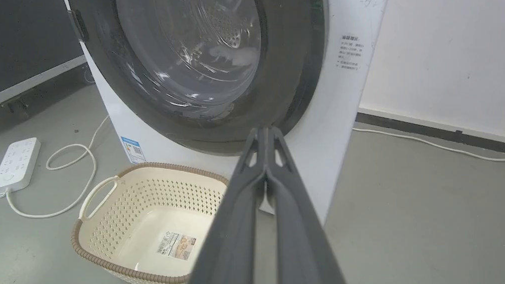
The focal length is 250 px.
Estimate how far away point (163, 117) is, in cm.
51.4
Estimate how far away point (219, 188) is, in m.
0.580
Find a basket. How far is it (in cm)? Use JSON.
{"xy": [140, 235], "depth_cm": 60.4}
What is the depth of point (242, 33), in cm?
41.6
